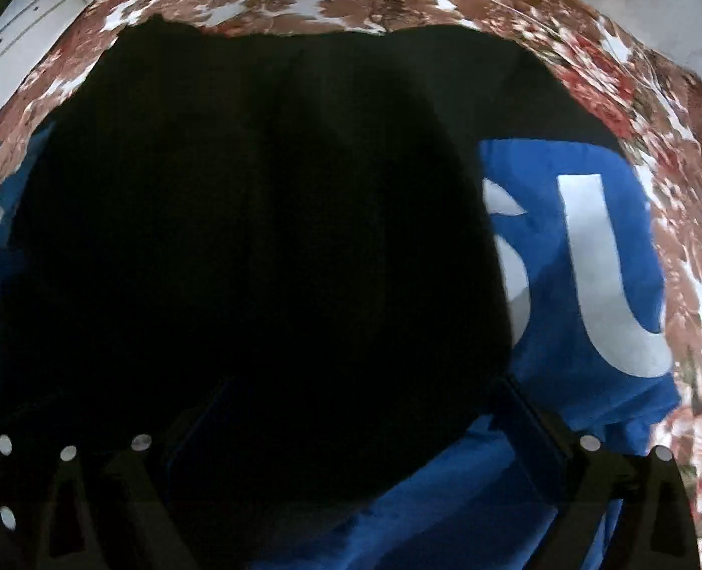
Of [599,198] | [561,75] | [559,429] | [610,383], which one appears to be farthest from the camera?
[561,75]

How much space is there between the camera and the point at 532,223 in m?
0.132

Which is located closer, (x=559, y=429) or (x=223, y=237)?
(x=559, y=429)

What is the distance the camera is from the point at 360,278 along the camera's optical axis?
0.349 ft

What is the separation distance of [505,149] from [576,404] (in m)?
0.133

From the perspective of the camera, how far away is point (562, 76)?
281mm

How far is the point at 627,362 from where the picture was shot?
0.302ft

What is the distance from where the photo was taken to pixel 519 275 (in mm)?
126

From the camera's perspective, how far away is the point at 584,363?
0.338 feet

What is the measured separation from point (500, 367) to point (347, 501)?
0.073m

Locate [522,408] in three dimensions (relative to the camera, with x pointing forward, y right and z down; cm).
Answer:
(8.3, 5.5, 4.0)

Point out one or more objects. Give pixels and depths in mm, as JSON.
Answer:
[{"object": "blue garment", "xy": [600, 279], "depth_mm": 110}, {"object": "black garment", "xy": [249, 229], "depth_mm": 109}]

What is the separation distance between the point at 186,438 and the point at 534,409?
10.6 cm

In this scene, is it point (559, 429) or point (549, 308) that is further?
point (549, 308)

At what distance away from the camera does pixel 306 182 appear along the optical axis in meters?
0.109

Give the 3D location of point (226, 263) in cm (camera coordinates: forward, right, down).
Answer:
(10.7, -4.6, -0.8)

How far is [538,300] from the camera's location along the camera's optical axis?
12.1 centimetres

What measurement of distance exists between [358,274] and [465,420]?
0.216 ft
